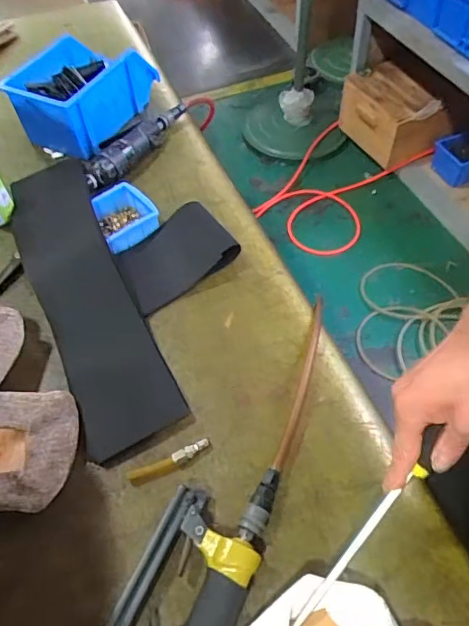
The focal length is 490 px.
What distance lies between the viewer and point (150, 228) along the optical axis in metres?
0.701

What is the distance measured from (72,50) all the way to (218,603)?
2.777 ft

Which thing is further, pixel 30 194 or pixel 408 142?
pixel 408 142

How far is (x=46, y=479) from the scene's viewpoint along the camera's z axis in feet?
1.615

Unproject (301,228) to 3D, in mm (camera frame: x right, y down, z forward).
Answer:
(232, -292, 1700)

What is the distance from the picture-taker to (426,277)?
1.589 meters

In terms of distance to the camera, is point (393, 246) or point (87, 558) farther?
point (393, 246)

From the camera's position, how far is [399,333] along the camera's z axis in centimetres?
147.9

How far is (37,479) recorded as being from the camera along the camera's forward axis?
488mm

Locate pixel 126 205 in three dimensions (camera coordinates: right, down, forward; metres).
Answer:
(-0.162, -0.160, 0.732)

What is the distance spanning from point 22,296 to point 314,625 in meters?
0.533

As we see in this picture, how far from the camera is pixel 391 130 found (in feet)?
5.612

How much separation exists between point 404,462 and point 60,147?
745mm

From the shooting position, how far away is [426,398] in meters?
0.401

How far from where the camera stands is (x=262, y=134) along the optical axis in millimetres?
1917

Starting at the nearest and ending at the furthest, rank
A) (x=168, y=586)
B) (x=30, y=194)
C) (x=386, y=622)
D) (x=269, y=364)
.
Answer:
(x=386, y=622) → (x=168, y=586) → (x=269, y=364) → (x=30, y=194)

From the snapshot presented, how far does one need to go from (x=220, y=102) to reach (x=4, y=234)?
1406 millimetres

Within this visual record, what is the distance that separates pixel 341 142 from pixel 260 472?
1.604 meters

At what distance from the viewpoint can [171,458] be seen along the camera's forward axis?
0.537 metres

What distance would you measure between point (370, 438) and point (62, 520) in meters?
0.341

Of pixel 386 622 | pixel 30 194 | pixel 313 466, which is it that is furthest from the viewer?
pixel 30 194

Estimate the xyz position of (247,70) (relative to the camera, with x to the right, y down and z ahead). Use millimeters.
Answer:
(58, -1075, 2179)

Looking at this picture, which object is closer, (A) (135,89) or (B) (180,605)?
(B) (180,605)
